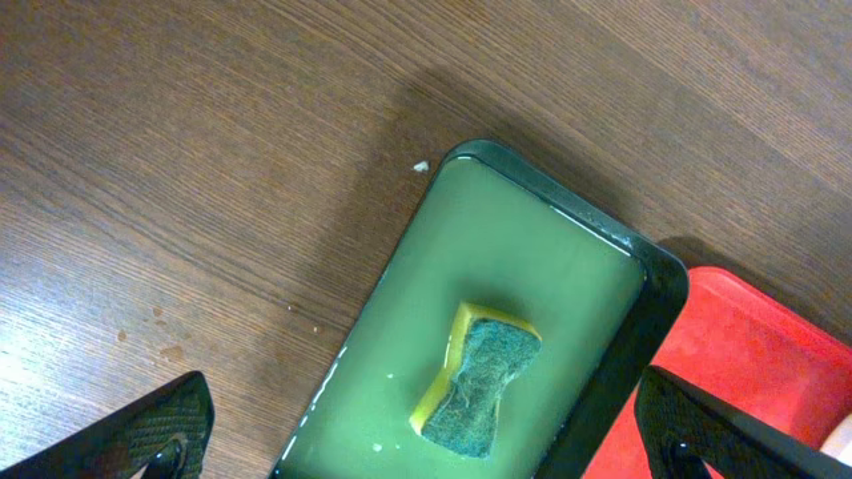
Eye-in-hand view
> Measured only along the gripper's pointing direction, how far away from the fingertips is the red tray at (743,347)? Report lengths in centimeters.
Approx. 20.0cm
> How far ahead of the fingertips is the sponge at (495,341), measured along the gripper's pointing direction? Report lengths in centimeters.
Approx. 15.1cm
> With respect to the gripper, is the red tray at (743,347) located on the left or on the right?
Right
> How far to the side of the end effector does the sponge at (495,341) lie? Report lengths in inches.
1.8in right
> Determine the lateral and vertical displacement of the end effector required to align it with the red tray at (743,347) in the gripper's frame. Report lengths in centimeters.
25.4cm right, 15.6cm down
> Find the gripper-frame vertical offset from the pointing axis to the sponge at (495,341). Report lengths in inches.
4.3in down
